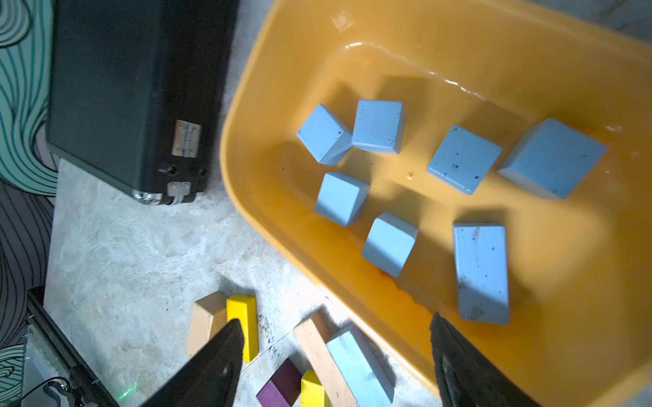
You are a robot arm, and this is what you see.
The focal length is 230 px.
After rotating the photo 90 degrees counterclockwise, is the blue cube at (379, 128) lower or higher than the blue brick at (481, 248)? lower
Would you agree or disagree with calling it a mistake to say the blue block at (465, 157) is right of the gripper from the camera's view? disagree
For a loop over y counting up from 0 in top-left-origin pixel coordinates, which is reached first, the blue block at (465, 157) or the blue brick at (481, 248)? the blue block
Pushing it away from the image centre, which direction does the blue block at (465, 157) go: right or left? right
